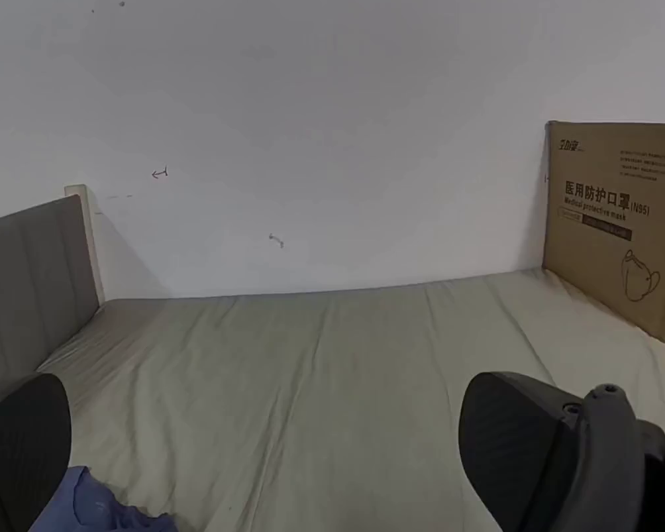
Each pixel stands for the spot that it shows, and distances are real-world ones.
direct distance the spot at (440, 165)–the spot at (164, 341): 35.7 inches
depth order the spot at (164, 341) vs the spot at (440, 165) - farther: The spot at (440, 165)
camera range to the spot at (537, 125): 42.6 inches
